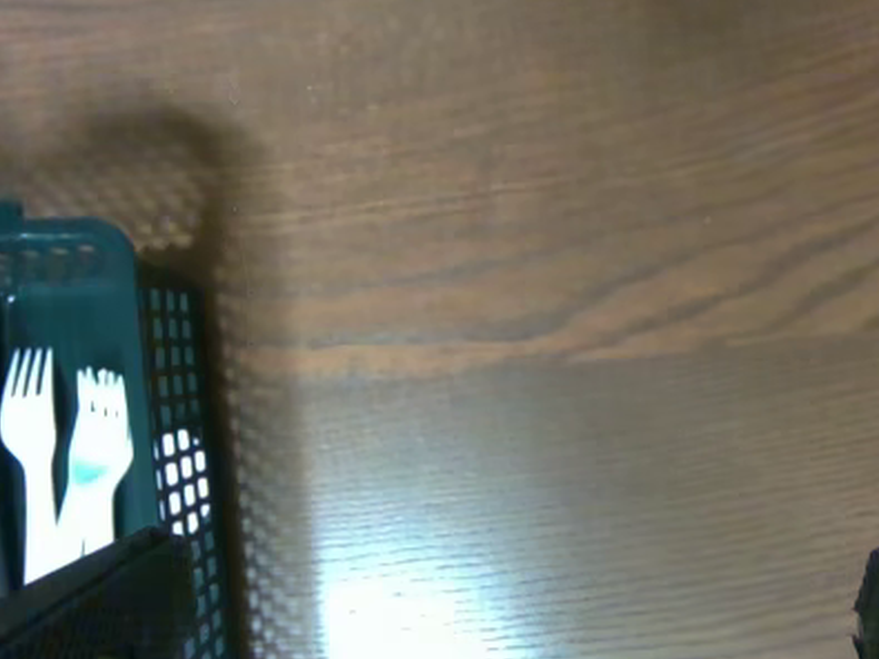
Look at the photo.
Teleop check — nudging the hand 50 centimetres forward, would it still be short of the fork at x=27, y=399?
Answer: nope
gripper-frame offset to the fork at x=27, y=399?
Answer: 24.0 centimetres to the left, 10.5 centimetres down, 22.9 centimetres forward
